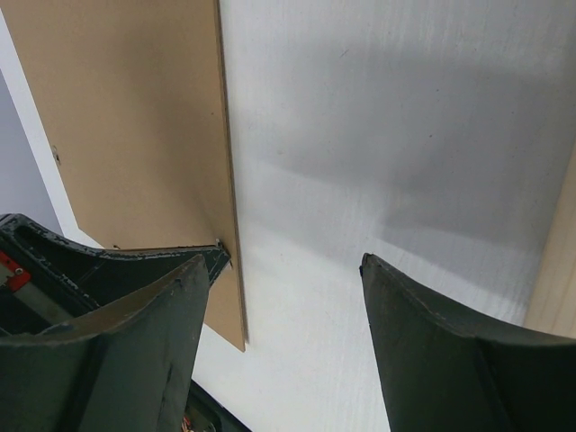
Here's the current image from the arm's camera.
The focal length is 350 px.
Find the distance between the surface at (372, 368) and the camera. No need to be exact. 20 centimetres
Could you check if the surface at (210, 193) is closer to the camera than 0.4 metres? Yes
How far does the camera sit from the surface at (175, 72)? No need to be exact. 21 centimetres
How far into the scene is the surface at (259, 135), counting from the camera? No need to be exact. 19 centimetres
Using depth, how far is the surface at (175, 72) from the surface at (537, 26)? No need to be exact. 18 centimetres
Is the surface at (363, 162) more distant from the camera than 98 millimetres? Yes
